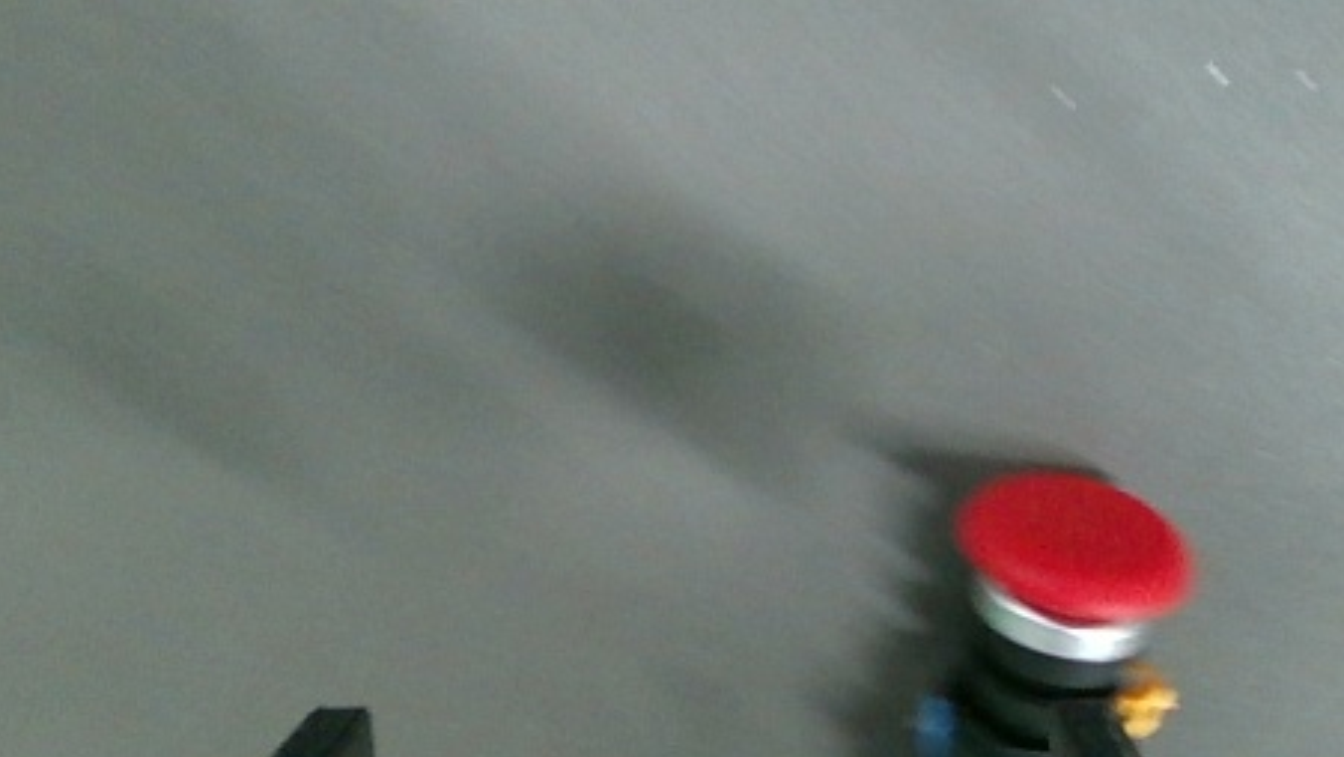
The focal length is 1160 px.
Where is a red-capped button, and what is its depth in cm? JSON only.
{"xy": [1074, 546], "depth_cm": 19.0}
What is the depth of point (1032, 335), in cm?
20.2
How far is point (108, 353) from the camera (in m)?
0.213
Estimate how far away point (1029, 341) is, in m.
0.202
